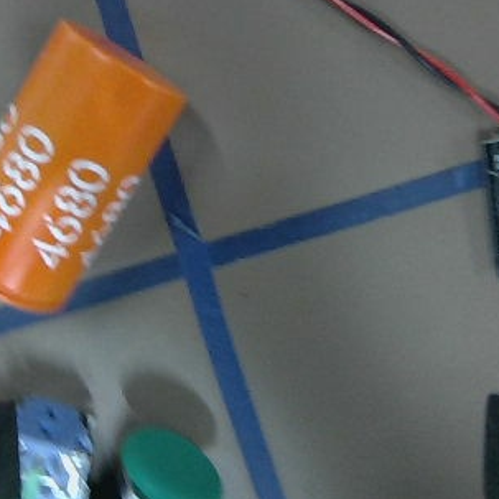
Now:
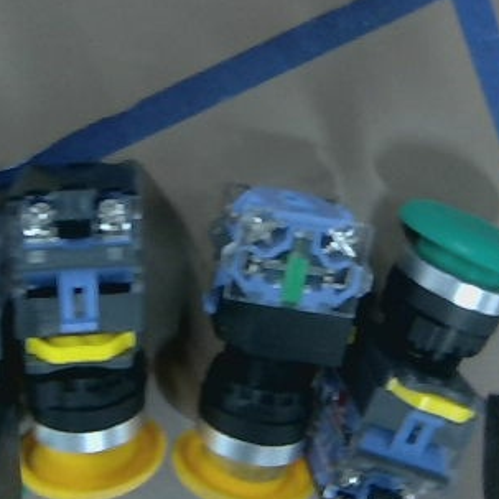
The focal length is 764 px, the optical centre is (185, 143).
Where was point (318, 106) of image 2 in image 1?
[83, 342]
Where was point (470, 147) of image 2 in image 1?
[193, 385]
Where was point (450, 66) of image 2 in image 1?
[182, 327]
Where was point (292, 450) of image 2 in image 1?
out of view
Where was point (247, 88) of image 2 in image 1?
[32, 323]
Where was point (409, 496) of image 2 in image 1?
out of view
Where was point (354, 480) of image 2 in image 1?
out of view
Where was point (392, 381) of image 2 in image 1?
out of view
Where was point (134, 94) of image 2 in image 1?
out of view
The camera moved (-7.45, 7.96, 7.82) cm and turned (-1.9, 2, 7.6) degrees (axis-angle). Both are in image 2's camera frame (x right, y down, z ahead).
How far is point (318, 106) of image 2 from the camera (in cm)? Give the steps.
Match in image 1: (83, 342)
Lens distortion: small
With the camera's turn undone = (83, 342) rotated by (1.9, -2, -7.6) degrees = (82, 330)
Disparity in x = 82 - 318 = -236 px
Pixels from centre = 82 - 185 = -103 px
Depth = (focal length * move right - pixels from centre * move ahead) / disparity = (764 * (-7.45) - (-103) * 7.82) / (-236) = (-5691.8 - (-805.46)) / (-236) = -4886.34 / (-236) = 20.7 cm
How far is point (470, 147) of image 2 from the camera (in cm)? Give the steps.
Match in image 1: (193, 385)
Lens distortion: small
With the camera's turn undone = (193, 385) rotated by (1.9, -2, -7.6) degrees = (196, 356)
Disparity in x = 196 - 470 = -274 px
Pixels from centre = 196 - 185 = 11 px
Depth = (focal length * move right - pixels from centre * move ahead) / disparity = (764 * (-7.45) - 11 * 7.82) / (-274) = (-5691.8 - 86.02) / (-274) = -5777.82 / (-274) = 21.1 cm
